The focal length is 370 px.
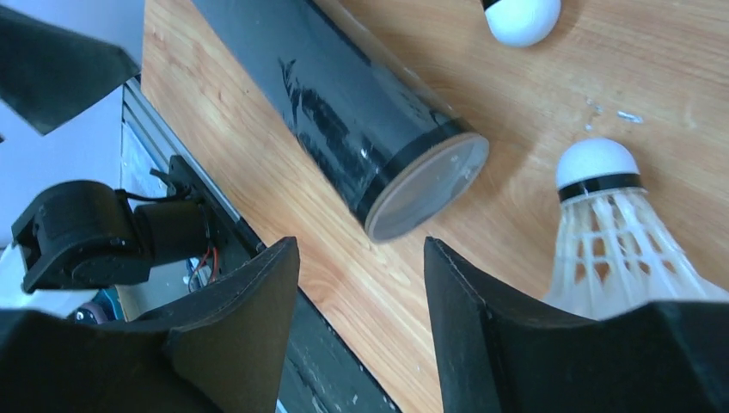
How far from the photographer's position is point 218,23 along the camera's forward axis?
0.213 meters

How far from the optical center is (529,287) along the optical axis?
0.563ft

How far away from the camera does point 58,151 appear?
0.540 metres

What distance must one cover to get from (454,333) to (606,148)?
86 mm

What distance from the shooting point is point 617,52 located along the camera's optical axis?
0.448 feet

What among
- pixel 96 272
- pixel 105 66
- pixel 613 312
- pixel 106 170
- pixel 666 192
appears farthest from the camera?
pixel 106 170

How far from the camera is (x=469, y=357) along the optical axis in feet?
0.282

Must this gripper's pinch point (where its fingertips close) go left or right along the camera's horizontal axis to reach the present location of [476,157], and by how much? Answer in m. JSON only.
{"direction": "right", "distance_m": 0.056}

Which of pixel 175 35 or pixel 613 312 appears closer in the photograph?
pixel 613 312

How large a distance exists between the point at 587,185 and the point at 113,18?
1.966 feet

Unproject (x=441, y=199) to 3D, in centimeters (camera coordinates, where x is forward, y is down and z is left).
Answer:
(17.0, -0.2, -3.7)

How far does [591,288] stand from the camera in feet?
0.382

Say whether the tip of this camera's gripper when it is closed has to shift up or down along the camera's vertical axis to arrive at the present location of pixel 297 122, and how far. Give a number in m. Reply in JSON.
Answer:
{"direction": "up", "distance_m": 0.056}

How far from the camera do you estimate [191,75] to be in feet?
1.270

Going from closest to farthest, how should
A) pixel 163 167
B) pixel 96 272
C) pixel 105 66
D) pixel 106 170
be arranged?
pixel 105 66 → pixel 96 272 → pixel 163 167 → pixel 106 170

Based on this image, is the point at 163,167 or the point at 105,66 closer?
the point at 105,66

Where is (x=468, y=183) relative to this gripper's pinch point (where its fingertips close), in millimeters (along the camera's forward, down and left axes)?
(24, -28, -56)

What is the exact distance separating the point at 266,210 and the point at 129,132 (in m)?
0.364

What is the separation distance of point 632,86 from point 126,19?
594mm

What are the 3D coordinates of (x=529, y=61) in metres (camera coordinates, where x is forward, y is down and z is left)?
(0.158, -0.062, -0.073)

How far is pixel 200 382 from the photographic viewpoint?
6.2cm

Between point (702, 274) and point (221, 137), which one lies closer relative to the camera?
point (702, 274)

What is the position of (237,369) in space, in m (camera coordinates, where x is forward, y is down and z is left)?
(0.079, 0.035, 0.026)

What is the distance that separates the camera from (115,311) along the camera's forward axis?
24.68 inches

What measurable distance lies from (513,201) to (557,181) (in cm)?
3.3

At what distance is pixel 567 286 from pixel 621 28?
0.317 feet

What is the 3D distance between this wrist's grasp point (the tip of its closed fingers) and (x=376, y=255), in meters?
0.091
